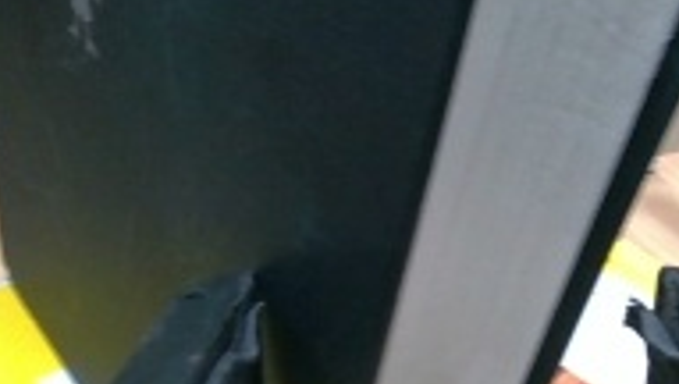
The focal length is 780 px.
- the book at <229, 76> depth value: 9 centimetres
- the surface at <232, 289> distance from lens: 9 centimetres
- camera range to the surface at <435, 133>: 8 centimetres
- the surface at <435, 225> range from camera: 9 centimetres
